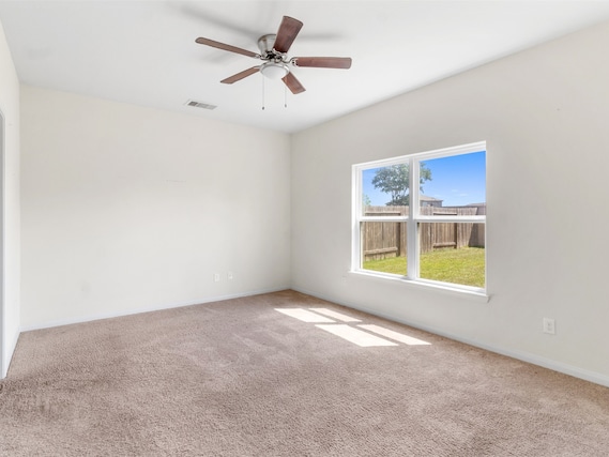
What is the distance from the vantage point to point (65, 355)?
10.2 ft

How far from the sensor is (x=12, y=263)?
10.6 ft

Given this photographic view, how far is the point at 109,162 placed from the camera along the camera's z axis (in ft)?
13.9

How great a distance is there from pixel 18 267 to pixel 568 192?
5.23 metres

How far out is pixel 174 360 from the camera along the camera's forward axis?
300 centimetres

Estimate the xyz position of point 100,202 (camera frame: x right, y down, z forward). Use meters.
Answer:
(-2.49, -0.31, 4.18)

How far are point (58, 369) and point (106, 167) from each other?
2.40 metres

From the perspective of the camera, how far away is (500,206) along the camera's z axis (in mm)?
3118

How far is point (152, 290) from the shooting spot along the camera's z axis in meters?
4.57

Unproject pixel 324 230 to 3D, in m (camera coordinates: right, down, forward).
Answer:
(0.31, 0.03, 5.16)

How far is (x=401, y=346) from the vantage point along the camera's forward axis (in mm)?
3310

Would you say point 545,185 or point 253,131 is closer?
point 545,185

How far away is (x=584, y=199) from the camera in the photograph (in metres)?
2.60

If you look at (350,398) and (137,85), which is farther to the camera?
(137,85)

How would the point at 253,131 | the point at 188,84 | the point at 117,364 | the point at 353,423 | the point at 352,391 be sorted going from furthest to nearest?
the point at 253,131 > the point at 188,84 > the point at 117,364 > the point at 352,391 > the point at 353,423

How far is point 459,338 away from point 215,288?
131 inches

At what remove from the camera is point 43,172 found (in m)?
3.82

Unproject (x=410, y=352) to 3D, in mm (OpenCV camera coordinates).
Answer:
(980, 1147, 3151)

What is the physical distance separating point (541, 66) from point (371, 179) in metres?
2.18

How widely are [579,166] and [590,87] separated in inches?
23.3

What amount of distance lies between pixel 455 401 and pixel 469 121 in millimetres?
2524

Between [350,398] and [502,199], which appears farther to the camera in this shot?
[502,199]

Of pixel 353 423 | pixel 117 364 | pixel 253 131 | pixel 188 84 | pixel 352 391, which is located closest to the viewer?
pixel 353 423
